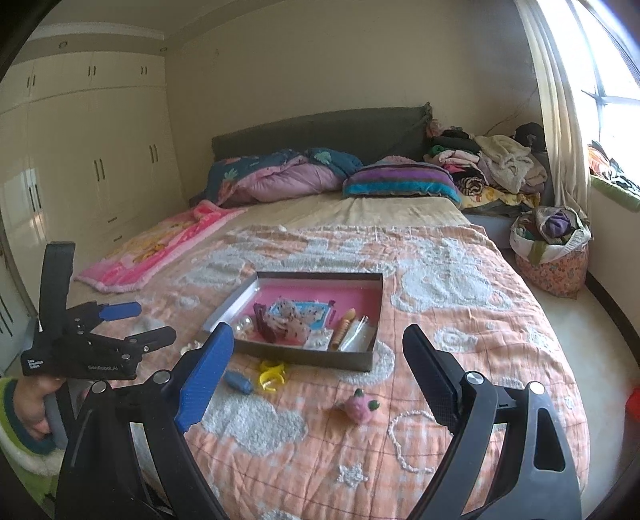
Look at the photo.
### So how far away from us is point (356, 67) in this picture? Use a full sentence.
In camera coordinates, point (356, 67) has a depth of 176.5cm.

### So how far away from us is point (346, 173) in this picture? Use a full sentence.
In camera coordinates, point (346, 173) has a depth of 140.5cm.

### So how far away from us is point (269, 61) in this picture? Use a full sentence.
In camera coordinates, point (269, 61) has a depth of 188.6cm.

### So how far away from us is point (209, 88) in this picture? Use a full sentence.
In camera coordinates, point (209, 88) has a depth of 209.0cm.

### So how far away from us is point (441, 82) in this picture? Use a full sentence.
In camera coordinates, point (441, 82) has a depth of 158.5cm.

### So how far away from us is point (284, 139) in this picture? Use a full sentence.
In camera coordinates, point (284, 139) has a depth of 209.1cm.

